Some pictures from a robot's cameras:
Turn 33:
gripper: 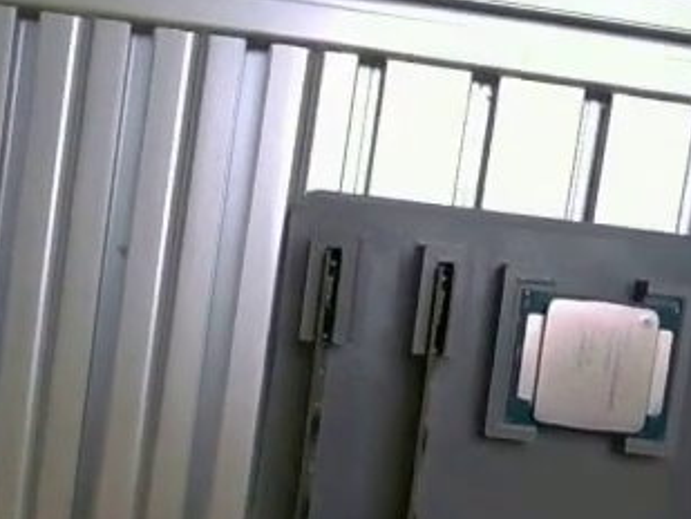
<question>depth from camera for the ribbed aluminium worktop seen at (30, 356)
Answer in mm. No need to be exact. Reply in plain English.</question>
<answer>In camera coordinates, the ribbed aluminium worktop seen at (30, 356) has a depth of 308 mm.</answer>
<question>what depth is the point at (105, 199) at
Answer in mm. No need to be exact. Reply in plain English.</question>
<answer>The point at (105, 199) has a depth from the camera of 309 mm.</answer>
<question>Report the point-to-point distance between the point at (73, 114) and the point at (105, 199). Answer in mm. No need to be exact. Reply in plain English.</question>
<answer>Going straight from the point at (73, 114) to the point at (105, 199) covers 32 mm.</answer>
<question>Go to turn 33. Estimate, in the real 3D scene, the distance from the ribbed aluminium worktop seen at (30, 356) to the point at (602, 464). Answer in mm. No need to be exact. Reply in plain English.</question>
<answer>The 3D distance between the ribbed aluminium worktop seen at (30, 356) and the point at (602, 464) comes to 204 mm.</answer>
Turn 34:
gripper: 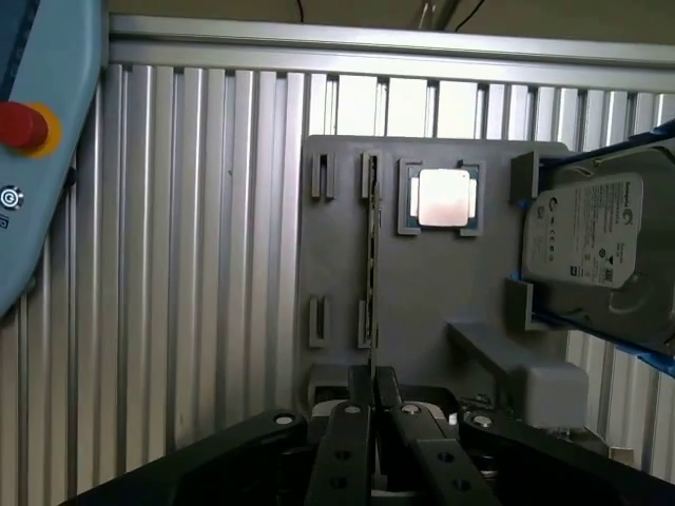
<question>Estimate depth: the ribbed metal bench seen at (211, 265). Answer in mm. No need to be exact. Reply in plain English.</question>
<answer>Relative to the camera, the ribbed metal bench seen at (211, 265) sits at a depth of 330 mm.</answer>
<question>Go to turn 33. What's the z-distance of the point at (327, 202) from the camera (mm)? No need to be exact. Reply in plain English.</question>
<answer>The camera depth at the point at (327, 202) is 303 mm.</answer>
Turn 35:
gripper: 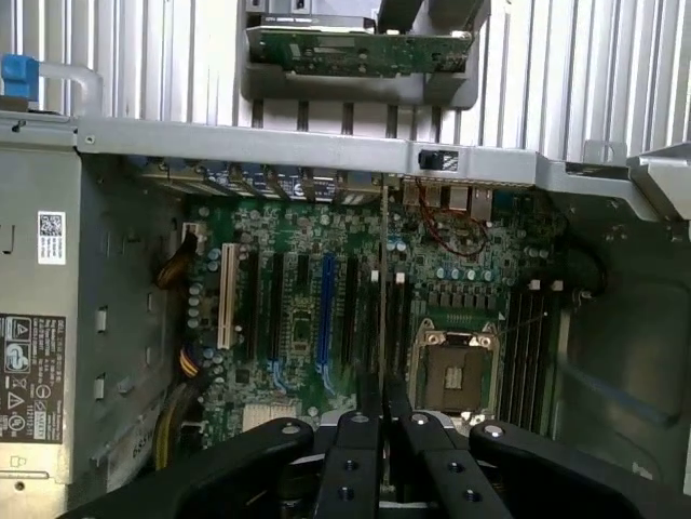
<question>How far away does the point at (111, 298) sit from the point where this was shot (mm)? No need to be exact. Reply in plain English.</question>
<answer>The point at (111, 298) lies at roughly 245 mm from the camera.</answer>
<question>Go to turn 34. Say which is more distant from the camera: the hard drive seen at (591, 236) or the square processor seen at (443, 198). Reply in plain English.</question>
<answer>Between the hard drive seen at (591, 236) and the square processor seen at (443, 198), the object deeper in the scene is the square processor.</answer>
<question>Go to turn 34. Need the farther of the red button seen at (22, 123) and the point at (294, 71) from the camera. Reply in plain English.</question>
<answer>Comparing how far the red button seen at (22, 123) and the point at (294, 71) are from the camera, the farther is the point at (294, 71).</answer>
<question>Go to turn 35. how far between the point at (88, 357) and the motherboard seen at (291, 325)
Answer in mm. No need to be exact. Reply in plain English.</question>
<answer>The point at (88, 357) and the motherboard seen at (291, 325) are 166 mm apart.</answer>
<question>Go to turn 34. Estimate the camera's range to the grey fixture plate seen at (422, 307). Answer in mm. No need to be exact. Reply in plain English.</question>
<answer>The estimated depth of the grey fixture plate seen at (422, 307) from the camera is 326 mm.</answer>
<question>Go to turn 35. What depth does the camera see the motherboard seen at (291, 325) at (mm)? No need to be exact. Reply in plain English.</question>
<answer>The camera is separated from the motherboard seen at (291, 325) by 362 mm.</answer>
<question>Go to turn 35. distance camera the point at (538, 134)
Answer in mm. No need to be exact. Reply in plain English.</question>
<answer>The camera depth at the point at (538, 134) is 384 mm.</answer>
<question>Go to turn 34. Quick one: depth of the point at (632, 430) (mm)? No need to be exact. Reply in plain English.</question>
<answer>The point at (632, 430) lies at roughly 342 mm from the camera.</answer>
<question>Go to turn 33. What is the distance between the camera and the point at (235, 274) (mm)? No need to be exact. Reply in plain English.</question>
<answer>The point at (235, 274) is at a depth of 311 mm.</answer>
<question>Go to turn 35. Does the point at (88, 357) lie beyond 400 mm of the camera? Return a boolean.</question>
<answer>false</answer>
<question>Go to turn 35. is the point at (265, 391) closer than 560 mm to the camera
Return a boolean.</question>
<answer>true</answer>
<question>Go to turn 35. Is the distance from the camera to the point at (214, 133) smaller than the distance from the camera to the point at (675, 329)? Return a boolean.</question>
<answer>true</answer>
